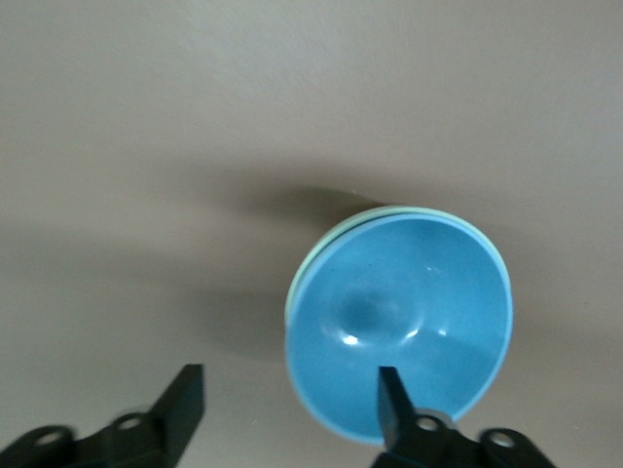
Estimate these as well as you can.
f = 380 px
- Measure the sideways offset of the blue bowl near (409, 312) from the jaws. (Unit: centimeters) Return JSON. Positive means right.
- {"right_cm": 7.7}
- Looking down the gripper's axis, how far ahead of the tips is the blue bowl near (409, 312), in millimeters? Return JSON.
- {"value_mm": 102}
